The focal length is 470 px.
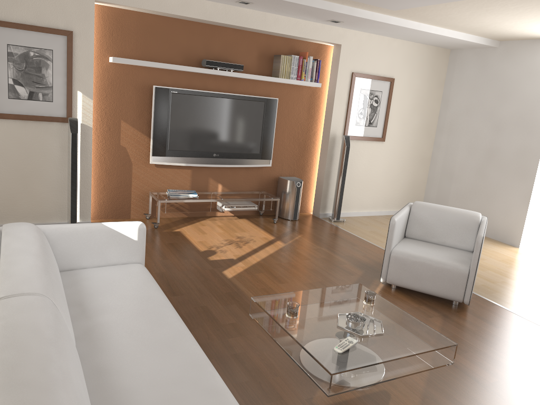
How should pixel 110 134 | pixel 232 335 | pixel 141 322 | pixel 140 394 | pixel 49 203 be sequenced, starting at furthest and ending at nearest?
pixel 110 134
pixel 49 203
pixel 232 335
pixel 141 322
pixel 140 394

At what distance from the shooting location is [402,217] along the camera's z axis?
4.29m

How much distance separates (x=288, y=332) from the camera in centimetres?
263

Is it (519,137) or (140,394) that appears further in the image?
(519,137)

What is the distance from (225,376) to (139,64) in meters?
3.55

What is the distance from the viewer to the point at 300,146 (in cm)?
639

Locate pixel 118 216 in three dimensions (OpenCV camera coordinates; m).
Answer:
(-1.76, 0.16, 5.45)

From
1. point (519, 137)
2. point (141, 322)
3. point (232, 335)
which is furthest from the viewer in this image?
point (519, 137)

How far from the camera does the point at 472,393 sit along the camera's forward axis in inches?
109

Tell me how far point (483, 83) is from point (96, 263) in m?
5.67

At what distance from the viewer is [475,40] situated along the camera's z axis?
6.00m

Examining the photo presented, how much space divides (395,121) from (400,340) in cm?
465

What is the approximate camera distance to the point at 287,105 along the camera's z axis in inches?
242

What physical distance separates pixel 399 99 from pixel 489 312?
365 centimetres

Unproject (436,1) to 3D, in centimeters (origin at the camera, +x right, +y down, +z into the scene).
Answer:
(143, -172, 401)

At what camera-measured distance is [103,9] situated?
15.9 ft

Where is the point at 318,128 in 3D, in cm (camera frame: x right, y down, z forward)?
(67, -102, 645)

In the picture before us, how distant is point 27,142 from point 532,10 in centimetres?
496

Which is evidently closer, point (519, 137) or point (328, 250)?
point (328, 250)

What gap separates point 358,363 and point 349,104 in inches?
176

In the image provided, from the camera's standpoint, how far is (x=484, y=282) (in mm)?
4627

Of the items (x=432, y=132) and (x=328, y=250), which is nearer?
(x=328, y=250)

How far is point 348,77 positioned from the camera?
6.18m
